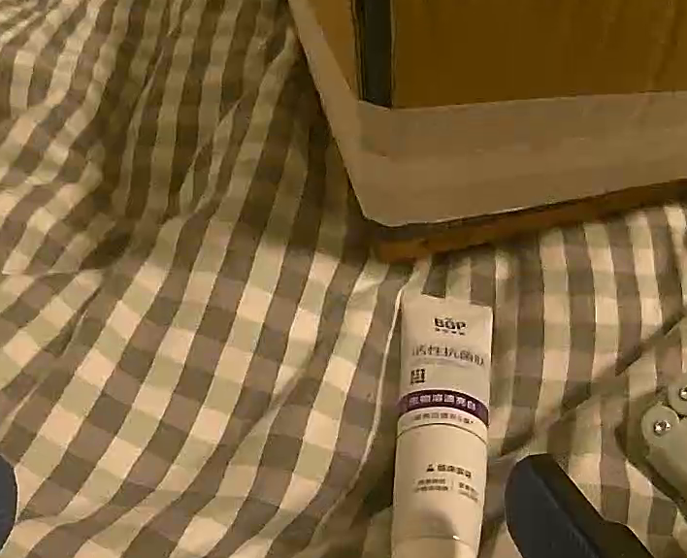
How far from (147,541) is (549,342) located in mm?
138

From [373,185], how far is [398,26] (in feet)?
0.185

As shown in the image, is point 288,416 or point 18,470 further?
point 288,416

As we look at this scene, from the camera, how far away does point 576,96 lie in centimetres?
15.1

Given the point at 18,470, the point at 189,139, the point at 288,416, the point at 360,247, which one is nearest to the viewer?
the point at 18,470

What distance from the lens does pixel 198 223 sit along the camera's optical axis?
0.199m

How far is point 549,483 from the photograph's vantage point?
0.098m

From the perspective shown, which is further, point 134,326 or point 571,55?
point 134,326

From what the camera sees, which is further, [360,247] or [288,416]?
[360,247]

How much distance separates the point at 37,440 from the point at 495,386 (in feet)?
0.455

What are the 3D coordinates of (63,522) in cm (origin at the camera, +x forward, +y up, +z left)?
(12.8, -6.1, 6.8)

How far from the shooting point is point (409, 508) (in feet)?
0.448

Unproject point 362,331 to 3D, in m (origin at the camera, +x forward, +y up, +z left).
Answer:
(0.189, -0.017, -0.006)

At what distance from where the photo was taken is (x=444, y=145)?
160 millimetres

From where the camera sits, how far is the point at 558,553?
89 mm

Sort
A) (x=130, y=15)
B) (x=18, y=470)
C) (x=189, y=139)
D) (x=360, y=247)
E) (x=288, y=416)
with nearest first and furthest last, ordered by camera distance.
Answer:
(x=18, y=470) < (x=288, y=416) < (x=360, y=247) < (x=189, y=139) < (x=130, y=15)

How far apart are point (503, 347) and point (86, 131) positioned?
190 millimetres

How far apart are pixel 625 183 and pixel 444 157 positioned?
7.4cm

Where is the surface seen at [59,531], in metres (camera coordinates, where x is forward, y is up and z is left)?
(0.125, -0.062, 0.068)

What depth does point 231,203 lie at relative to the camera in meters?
0.202

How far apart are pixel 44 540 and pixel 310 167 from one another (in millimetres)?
153

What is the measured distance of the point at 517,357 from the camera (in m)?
0.191

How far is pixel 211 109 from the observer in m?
0.246
